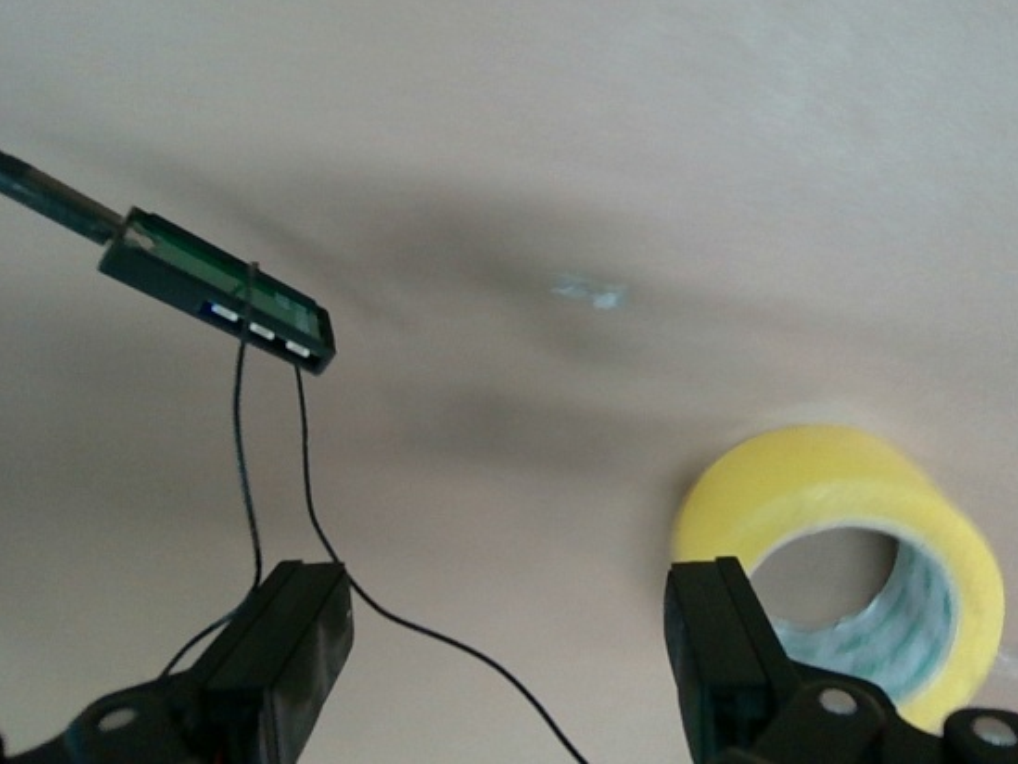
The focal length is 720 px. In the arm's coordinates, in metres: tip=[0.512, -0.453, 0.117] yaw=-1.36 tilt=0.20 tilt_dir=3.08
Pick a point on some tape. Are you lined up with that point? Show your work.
Tape: pixel (926, 638)
Going straight down, the gripper lands at: (545, 394)
Error right in the picture ~ 0.149 m
Error up in the picture ~ -0.091 m
Picture right, in the arm's axes = (cos(yaw), sin(yaw)) = (cos(-1.36), sin(-1.36)) = (0.209, -0.978)
Picture up, in the arm's axes = (-sin(yaw), cos(yaw)) = (0.978, 0.209)
Move = error right * picture right + error up * picture up = 0.149 * (0.209, -0.978) + (-0.091) * (0.978, 0.209) = (-0.058, -0.165) m
Goal = tip + move = (0.512, -0.453) + (-0.058, -0.165) = (0.454, -0.618) m
Length of the move = sqrt((-0.058)**2 + (-0.165)**2) = 0.175 m
Lined up (within 0.02 m)? 0.175 >= 0.02, so no
